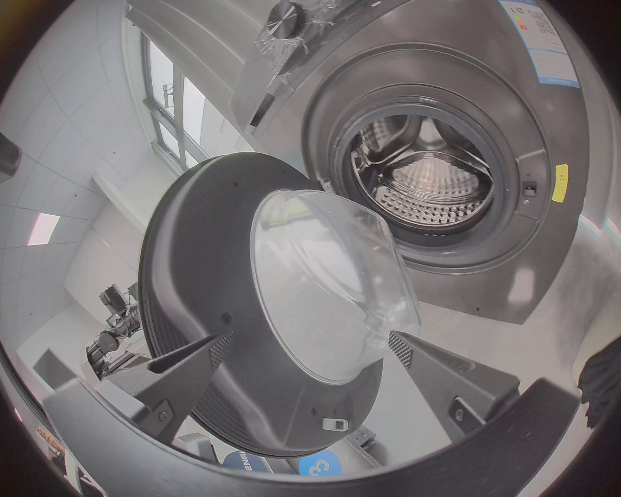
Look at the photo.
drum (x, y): [427, 174]
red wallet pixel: not in view
